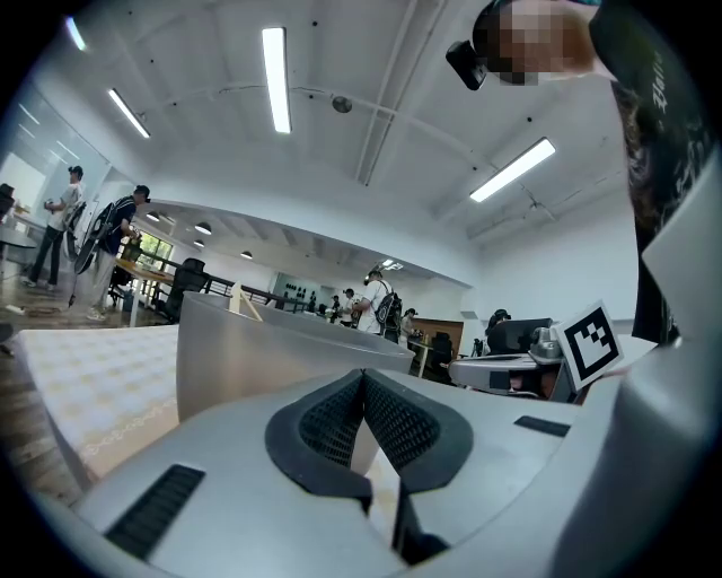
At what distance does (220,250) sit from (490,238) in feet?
27.378

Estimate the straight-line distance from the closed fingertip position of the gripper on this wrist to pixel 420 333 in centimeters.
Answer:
508.8

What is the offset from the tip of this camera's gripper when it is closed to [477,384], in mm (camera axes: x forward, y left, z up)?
(49, -125, -56)

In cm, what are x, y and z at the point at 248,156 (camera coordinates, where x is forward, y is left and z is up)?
(266.6, 236.6, 278.3)

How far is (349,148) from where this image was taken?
2.523 meters

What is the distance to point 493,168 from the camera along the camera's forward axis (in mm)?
1995

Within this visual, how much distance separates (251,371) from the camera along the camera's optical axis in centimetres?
18.1

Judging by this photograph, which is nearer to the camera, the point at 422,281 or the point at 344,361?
the point at 344,361

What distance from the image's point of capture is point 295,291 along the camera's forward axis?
18.307 feet

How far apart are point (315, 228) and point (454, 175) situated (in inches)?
104.48

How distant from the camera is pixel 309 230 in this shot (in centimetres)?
288.5

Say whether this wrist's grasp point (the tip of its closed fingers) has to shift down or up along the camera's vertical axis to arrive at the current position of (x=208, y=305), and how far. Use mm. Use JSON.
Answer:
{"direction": "up", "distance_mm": 33}

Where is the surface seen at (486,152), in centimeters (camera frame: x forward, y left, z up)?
(176.3, -182.4, 198.3)

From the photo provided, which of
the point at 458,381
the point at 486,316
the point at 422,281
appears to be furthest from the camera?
the point at 422,281

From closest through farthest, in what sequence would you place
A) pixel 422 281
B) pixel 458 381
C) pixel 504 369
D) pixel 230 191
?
pixel 504 369
pixel 458 381
pixel 230 191
pixel 422 281

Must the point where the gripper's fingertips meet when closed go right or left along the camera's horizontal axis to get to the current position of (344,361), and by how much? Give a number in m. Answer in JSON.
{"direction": "left", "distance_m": 0.029}

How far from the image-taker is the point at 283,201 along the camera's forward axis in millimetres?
2821

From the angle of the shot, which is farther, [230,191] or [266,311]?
[230,191]

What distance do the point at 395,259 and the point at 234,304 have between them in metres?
3.114

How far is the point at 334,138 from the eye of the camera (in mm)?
2364

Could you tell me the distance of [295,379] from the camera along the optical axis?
192 millimetres

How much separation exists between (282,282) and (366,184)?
412.1 centimetres

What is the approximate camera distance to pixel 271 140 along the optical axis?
2.497 metres

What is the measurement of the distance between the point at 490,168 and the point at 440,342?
3.516 m

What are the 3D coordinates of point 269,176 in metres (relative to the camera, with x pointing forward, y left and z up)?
(2.771, 1.817, 2.207)

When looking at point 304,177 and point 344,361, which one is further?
point 304,177

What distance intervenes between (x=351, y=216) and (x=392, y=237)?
0.875m
